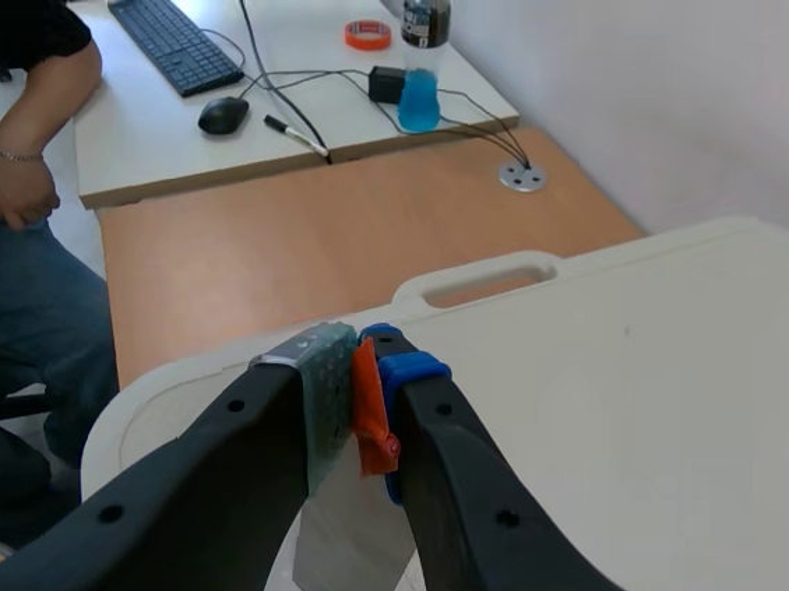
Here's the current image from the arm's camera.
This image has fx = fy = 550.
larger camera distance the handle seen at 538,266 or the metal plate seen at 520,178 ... the metal plate
